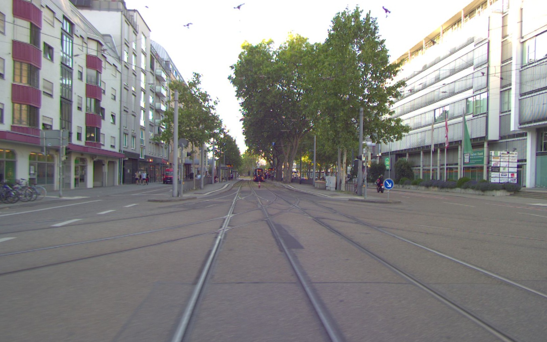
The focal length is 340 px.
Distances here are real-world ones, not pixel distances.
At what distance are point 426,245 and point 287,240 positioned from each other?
10.7 feet

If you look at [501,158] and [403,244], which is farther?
[501,158]

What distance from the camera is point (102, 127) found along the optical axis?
3752cm

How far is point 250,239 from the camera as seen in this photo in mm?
8193

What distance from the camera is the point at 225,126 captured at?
57139 millimetres

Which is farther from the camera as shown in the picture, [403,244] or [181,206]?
[181,206]

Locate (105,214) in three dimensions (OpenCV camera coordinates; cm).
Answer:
(-601, 150, 1198)

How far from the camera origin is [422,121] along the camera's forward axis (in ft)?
202

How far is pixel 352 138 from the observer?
96.3 ft

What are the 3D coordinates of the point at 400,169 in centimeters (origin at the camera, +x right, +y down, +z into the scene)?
(1984, -14, 5346)

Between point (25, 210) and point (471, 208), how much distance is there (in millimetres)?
20463

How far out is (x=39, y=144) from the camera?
2583 cm

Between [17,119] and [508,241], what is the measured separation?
30241 millimetres

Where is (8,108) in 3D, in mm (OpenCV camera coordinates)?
(-17620, -3941, 22184)

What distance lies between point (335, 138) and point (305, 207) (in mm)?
12769

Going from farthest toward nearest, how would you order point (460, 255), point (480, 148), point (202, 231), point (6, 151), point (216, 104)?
point (480, 148), point (216, 104), point (6, 151), point (202, 231), point (460, 255)

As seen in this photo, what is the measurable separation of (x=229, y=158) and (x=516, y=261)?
72153mm

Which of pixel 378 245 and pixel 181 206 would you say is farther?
pixel 181 206

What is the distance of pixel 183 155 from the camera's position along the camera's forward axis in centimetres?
2263

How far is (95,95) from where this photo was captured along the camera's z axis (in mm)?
33874

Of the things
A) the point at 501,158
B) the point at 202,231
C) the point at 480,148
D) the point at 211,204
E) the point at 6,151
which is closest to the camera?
the point at 202,231

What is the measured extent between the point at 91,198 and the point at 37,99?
9739mm

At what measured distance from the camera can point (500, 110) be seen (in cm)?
4568
